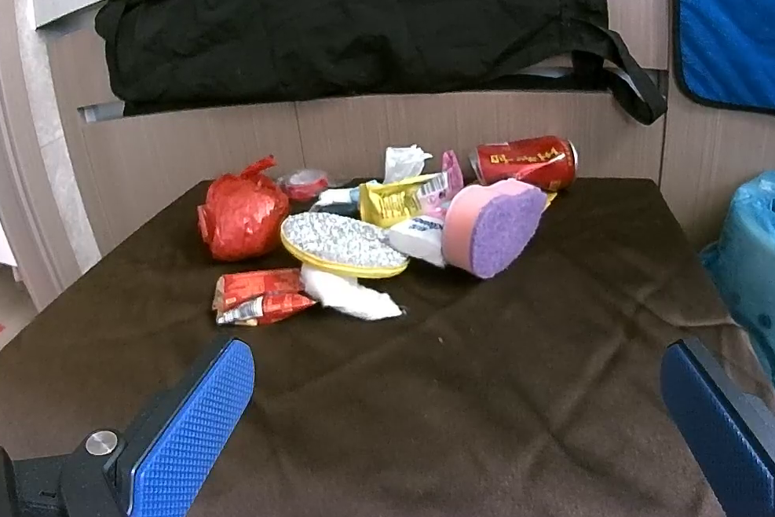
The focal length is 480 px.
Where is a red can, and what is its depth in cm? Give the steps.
Pixel: (524, 162)
Edge pixels: (476, 154), (576, 168)
Size in pixels = sqrt((576 - 476)**2 + (168 - 154)**2) = 101 px
Physical size ~ 10.4 cm
Distance from the camera = focal length * physical size / size in pixels = 480 * 10.4 / 101 = 49.4 cm
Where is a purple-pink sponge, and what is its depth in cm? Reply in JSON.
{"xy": [494, 228], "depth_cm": 34.4}
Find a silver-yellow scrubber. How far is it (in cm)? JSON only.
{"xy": [343, 245], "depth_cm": 35.4}
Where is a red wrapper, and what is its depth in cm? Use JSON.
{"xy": [262, 296], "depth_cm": 33.5}
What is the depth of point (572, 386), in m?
0.26
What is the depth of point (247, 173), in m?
0.43
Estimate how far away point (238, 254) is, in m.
0.39
